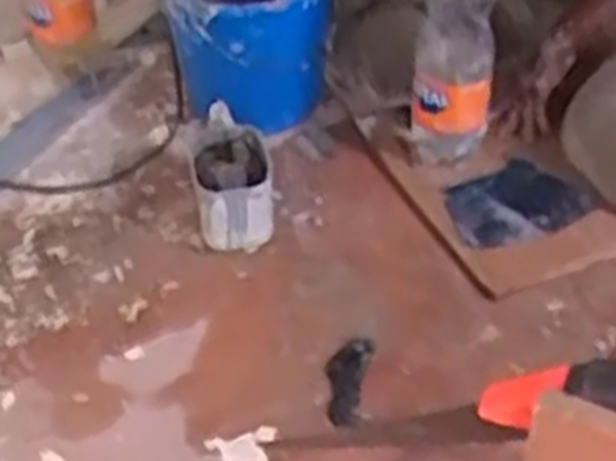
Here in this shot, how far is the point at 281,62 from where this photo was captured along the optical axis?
174.7 cm

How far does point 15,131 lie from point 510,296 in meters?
0.826

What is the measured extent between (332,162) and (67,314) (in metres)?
0.458

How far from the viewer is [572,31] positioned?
1730mm

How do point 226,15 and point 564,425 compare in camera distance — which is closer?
point 564,425

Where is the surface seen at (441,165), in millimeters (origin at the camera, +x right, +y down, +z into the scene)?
(196, -95, 1732)

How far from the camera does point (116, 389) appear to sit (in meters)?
1.484

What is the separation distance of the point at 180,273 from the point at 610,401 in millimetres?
1063

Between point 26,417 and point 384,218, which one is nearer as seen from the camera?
point 26,417

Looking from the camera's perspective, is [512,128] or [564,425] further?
[512,128]

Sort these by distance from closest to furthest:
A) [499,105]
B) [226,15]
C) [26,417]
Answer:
[26,417], [226,15], [499,105]

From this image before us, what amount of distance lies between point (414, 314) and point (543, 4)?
765 millimetres

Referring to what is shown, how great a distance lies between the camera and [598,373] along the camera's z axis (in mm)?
626

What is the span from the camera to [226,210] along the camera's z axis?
1.594 metres

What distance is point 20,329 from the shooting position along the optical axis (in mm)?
1582

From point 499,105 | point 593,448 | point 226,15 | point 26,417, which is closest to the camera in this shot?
point 593,448

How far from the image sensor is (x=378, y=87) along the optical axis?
1990 millimetres

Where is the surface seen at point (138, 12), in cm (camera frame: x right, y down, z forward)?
(-30.8, -39.6, 213.2)

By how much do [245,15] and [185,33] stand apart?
9.11 inches

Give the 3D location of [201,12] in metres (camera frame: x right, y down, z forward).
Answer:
(-0.156, -0.321, 1.732)

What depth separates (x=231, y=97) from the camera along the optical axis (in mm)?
1696

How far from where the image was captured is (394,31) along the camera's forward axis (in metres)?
1.975

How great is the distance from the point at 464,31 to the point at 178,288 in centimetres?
53.1
